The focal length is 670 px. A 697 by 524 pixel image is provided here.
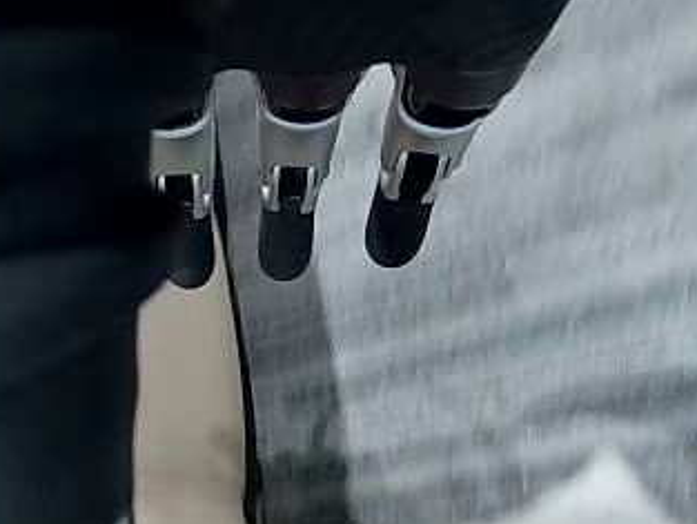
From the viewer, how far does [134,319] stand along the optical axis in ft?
0.20

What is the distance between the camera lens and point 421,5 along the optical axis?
3.19 inches

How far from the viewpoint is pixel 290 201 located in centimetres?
18.0

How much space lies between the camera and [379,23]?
8.2 cm

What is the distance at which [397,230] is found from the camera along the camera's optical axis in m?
0.18

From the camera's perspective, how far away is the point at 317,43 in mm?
83

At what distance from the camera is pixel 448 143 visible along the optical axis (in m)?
0.15

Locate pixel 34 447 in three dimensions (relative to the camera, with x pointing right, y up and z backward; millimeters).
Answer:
(-27, -16, -54)

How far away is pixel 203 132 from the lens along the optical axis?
151 mm

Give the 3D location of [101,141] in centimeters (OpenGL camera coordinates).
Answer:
(-1.9, 0.9, -5.1)

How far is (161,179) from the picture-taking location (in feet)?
0.49

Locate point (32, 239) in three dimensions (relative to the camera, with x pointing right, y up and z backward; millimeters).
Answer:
(-24, 2, -49)
